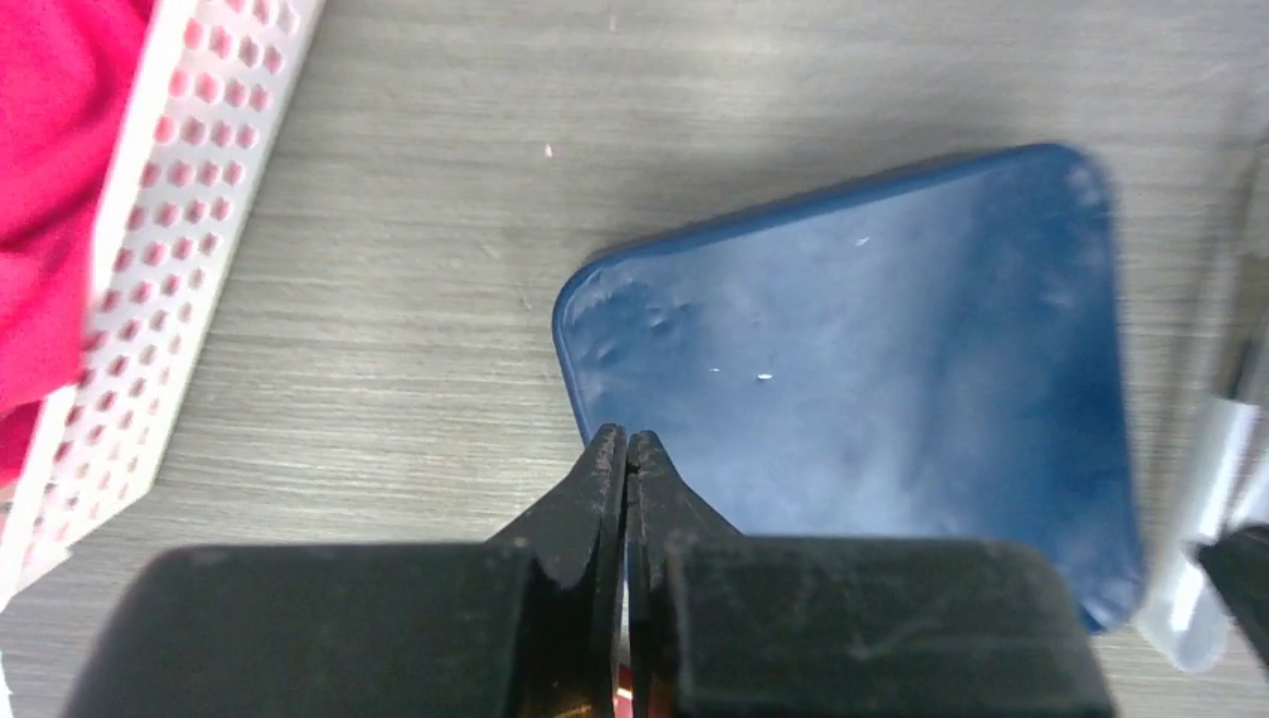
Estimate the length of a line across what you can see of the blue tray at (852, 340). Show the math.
Physical size ≈ 18.2 cm
Edges: (582, 429), (1120, 383)
Size in pixels = sqrt((1120 - 582)^2 + (429 - 383)^2) = 540 px
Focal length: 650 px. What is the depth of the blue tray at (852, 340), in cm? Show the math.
Depth = focal length * physical size / size in pixels = 650 * 18.2 / 540 = 21.9 cm
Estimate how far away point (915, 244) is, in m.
0.204
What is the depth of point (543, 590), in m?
0.042
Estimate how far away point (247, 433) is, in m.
0.294
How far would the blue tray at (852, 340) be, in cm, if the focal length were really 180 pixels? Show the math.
Depth = focal length * physical size / size in pixels = 180 * 18.2 / 540 = 6.1 cm
